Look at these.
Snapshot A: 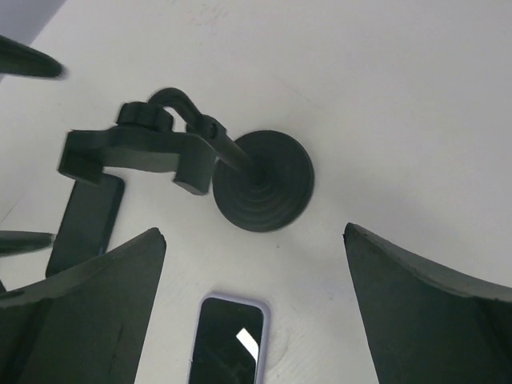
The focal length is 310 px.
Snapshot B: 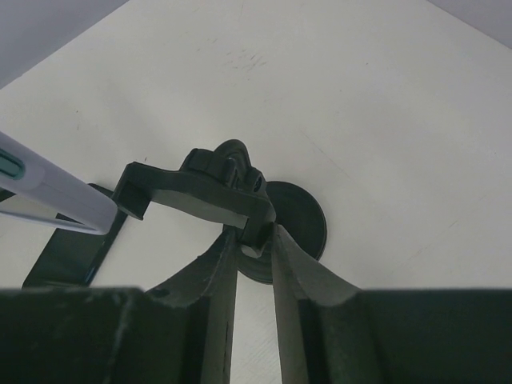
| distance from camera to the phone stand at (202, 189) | 148 millimeters. |
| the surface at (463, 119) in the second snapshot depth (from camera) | 351 millimeters. |
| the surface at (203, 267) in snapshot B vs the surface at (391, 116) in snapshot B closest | The surface at (203, 267) in snapshot B. |
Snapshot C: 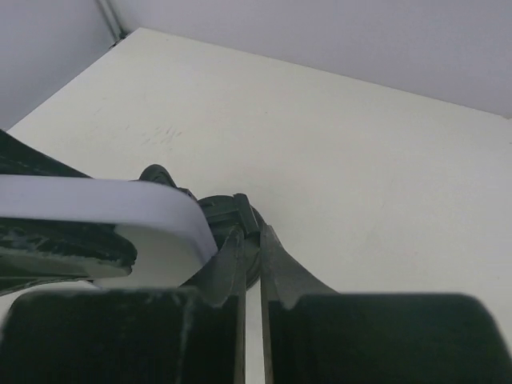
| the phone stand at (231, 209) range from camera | 152 millimeters. |
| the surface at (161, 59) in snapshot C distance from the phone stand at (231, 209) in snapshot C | 544 millimeters. |
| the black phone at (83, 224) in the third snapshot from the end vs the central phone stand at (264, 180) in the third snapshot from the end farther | The black phone. |
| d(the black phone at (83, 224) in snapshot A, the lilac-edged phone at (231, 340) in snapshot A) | 237 millimeters. |
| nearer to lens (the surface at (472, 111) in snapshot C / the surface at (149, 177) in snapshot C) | The surface at (149, 177) in snapshot C. |
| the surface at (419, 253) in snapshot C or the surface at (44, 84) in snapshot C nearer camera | The surface at (419, 253) in snapshot C. |
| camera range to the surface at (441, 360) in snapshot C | 29 millimeters. |
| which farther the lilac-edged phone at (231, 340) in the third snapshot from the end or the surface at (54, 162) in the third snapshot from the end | The surface at (54, 162) in the third snapshot from the end. |
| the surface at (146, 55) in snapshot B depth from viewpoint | 479 millimeters. |
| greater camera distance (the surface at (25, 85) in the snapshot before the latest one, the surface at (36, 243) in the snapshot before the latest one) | The surface at (25, 85) in the snapshot before the latest one. |
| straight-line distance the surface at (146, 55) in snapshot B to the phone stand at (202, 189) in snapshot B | 421 millimeters. |
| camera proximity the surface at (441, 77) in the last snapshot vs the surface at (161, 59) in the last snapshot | The surface at (441, 77) in the last snapshot. |
